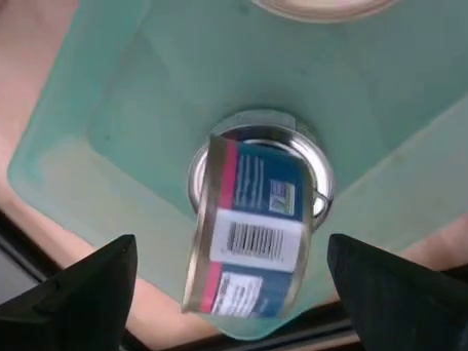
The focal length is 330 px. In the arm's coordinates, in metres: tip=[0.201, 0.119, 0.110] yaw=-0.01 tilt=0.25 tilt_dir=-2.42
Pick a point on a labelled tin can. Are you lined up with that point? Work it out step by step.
Labelled tin can: at (256, 208)
Where the gripper would land: (247, 176)
Offset right in the picture ≈ 0.005 m
Offset up in the picture ≈ -0.011 m
Picture right, in the arm's axes = (cos(yaw), sin(yaw)) = (cos(-0.01), sin(-0.01)) = (1.000, -0.010)
Picture up, in the arm's axes = (-sin(yaw), cos(yaw)) = (0.010, 1.000)
Move = offset right × picture right + offset up × picture up = 0.005 × (1.000, -0.010) + (-0.011) × (0.010, 1.000) = (0.005, -0.011) m
Target = tip + move = (0.201, 0.119) + (0.005, -0.011) = (0.206, 0.108) m
Length of the move = √(0.005² + (-0.011)²) = 0.012 m
Lined up (within 0.02 m)? 0.012 < 0.02, so yes
